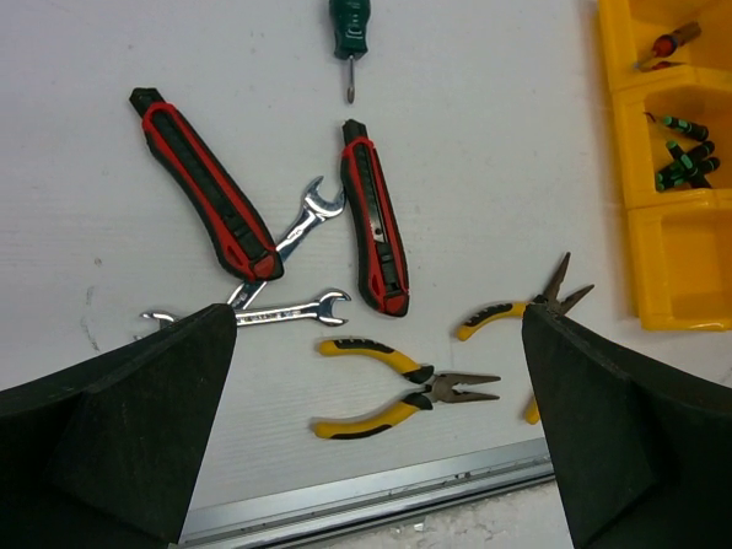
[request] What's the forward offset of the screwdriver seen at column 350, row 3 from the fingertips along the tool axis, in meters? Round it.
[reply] About 0.31 m
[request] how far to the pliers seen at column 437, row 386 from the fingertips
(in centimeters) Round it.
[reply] About 25 cm
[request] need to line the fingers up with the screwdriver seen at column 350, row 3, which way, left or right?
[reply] Left
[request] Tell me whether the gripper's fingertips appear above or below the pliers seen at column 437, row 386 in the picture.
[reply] Above
